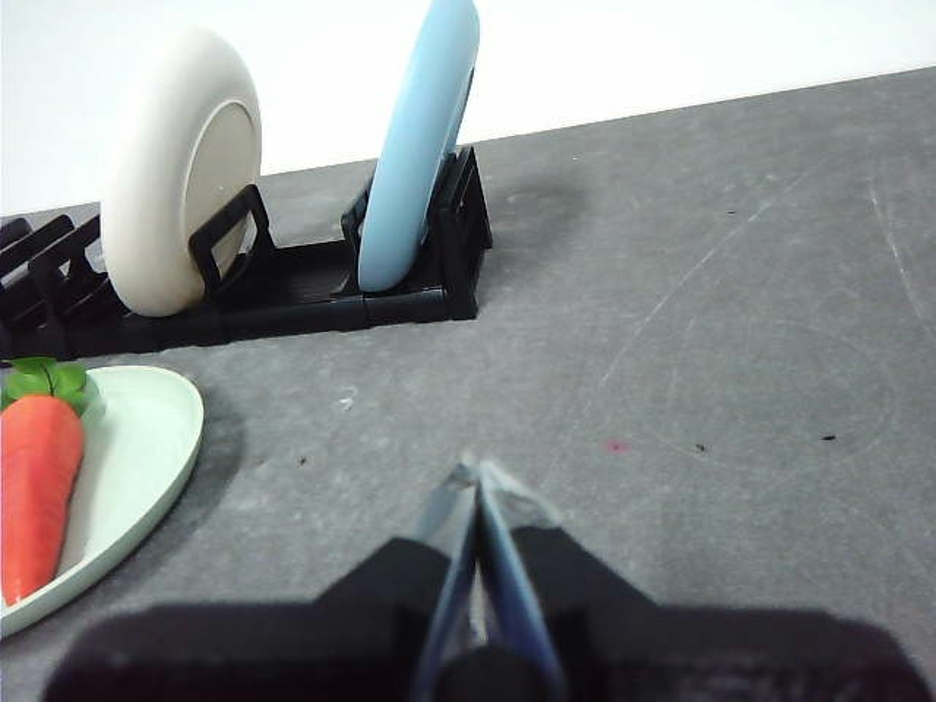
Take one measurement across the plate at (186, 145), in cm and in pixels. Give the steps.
True span ≈ 17.3 cm
Opposite edges: (119, 296), (233, 49)
Span in the image = √((233 - 119)² + (296 - 49)²) = 272 px
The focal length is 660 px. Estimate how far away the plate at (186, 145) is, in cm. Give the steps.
Distance from the camera = focal length · true span / span in the image = 660 · 17.3 / 272 = 42.0 cm
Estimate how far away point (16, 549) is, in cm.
28.4
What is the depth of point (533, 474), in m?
0.30
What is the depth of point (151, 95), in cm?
36.0
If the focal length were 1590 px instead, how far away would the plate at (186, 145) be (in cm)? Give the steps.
Distance from the camera = focal length · true span / span in the image = 1590 · 17.3 / 272 = 101.1 cm
